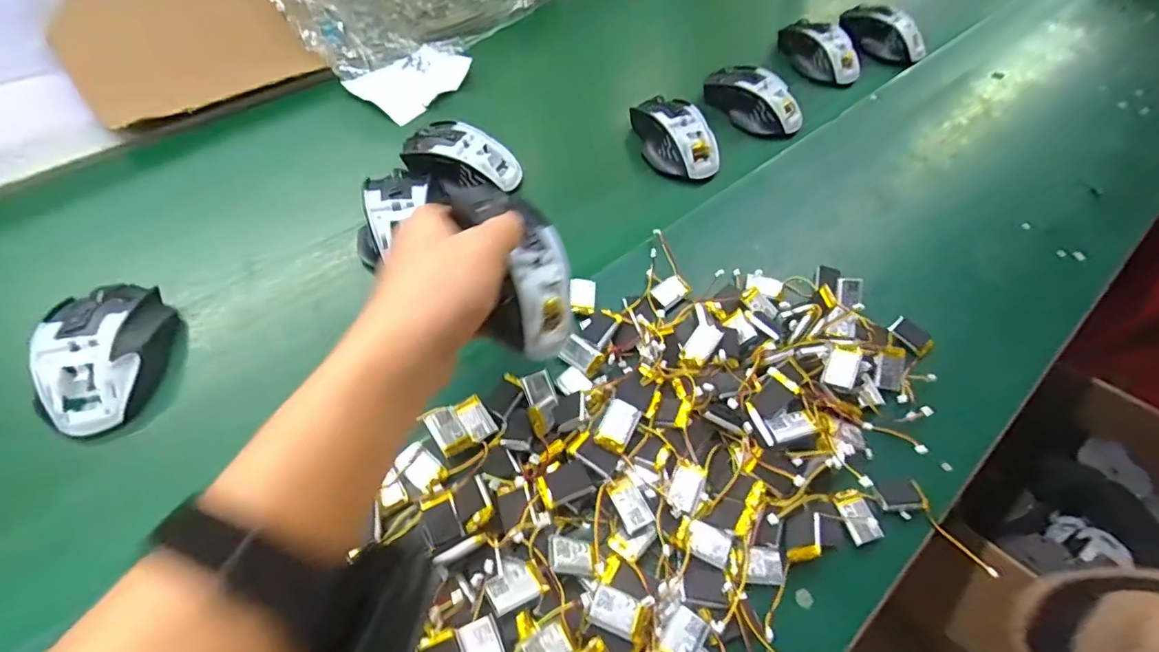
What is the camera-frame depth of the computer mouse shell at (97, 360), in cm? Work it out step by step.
Edges: (105, 285), (105, 433)
Real size across the view ~ 10.4 cm
Apparent size = 433 - 285 = 148 px
Focal length ~ 540 px
Depth = focal length * real size / apparent size = 540 * 10.4 / 148 = 37.9 cm
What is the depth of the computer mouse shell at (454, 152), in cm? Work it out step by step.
Edges: (403, 143), (523, 170)
Real size across the view ~ 11.7 cm
Apparent size = sqrt((523 - 403)**2 + (170 - 143)**2) = 123 px
Depth = focal length * real size / apparent size = 540 * 11.7 / 123 = 51.4 cm
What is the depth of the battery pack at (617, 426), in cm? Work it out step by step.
Edges: (628, 402), (606, 448)
Real size across the view ~ 3.3 cm
Apparent size = sqrt((628 - 606)**2 + (448 - 402)**2) = 51 px
Depth = focal length * real size / apparent size = 540 * 3.3 / 51 = 34.9 cm
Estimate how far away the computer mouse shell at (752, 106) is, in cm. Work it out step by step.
Edges: (717, 70), (796, 133)
Real size across the view ~ 11.3 cm
Apparent size = sqrt((796 - 717)**2 + (133 - 70)**2) = 101 px
Depth = focal length * real size / apparent size = 540 * 11.3 / 101 = 60.4 cm
